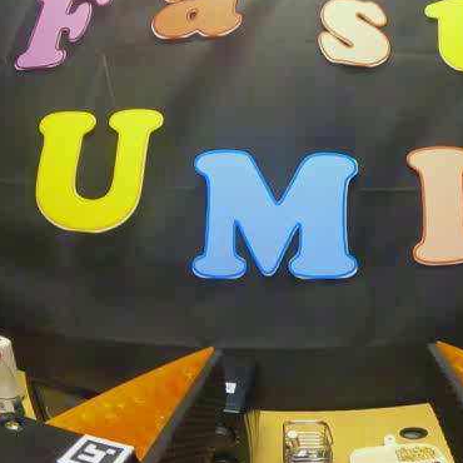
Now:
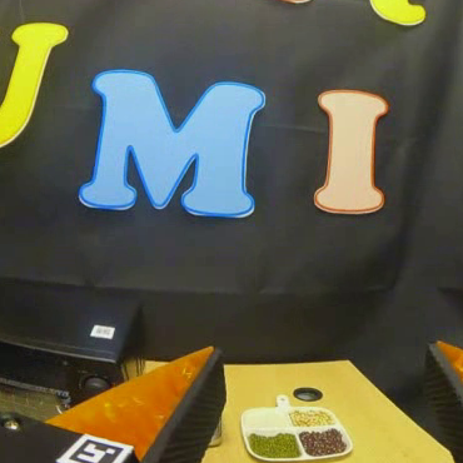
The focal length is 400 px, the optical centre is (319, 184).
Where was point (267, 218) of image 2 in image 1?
[370, 276]
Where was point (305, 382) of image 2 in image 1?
[412, 422]
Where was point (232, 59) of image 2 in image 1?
[320, 129]
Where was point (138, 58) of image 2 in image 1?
[232, 137]
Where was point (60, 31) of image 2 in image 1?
[155, 117]
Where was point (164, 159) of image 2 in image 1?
[269, 230]
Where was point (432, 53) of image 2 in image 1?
out of view
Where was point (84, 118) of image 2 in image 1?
[190, 197]
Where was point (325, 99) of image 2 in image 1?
[414, 158]
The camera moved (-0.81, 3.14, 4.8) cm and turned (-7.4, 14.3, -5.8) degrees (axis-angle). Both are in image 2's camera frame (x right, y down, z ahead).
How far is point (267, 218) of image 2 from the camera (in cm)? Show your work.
In image 1: (370, 276)
Lens distortion: too large to triangulate
Depth by eye ~ 75.1 cm
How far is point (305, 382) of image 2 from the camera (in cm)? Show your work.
In image 1: (412, 422)
Lens distortion: too large to triangulate
Depth by eye ~ 66.9 cm
